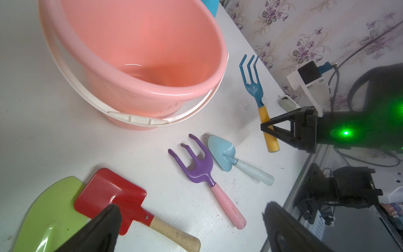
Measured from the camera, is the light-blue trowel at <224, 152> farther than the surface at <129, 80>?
yes
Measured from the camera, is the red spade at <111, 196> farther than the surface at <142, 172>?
no
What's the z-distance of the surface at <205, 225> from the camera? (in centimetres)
about 30 cm
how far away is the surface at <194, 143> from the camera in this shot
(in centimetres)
about 36 cm
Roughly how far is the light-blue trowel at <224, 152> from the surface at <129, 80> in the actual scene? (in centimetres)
about 29 cm
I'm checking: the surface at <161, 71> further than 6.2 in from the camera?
yes
